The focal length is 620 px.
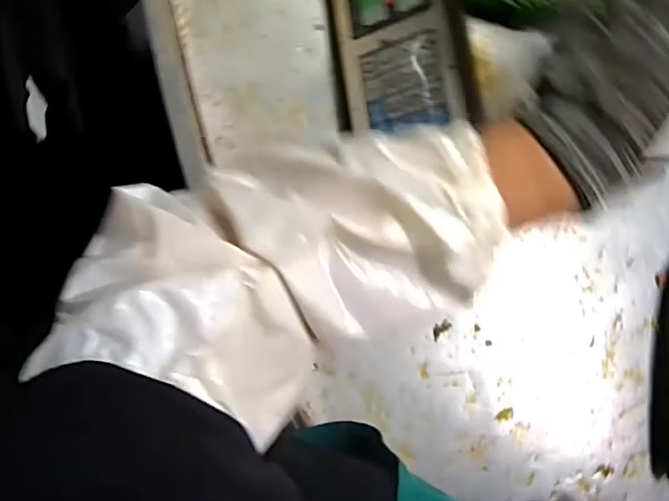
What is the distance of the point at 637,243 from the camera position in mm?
507

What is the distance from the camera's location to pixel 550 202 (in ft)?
0.893

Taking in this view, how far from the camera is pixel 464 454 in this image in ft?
1.597

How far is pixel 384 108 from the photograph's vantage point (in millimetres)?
450

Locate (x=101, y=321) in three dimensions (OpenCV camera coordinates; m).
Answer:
(-0.095, 0.031, 0.240)

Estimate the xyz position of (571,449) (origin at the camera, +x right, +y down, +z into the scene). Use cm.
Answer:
(19.9, 18.0, 49.6)

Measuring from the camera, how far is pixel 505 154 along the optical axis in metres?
0.278

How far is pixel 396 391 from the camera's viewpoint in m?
0.487

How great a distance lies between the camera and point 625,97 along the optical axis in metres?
0.255

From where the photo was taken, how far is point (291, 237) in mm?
268

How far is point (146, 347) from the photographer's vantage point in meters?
0.233
